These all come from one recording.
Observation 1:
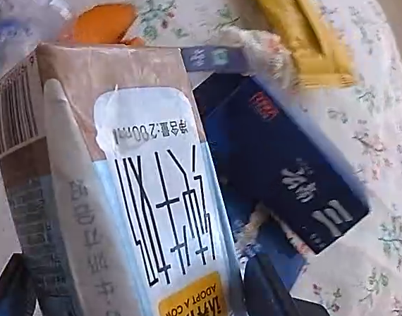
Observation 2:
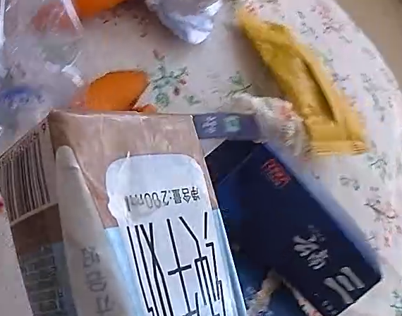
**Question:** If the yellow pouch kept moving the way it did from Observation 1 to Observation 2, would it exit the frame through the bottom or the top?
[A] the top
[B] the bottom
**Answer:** B

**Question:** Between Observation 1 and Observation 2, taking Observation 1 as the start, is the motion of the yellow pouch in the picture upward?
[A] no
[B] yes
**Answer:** A

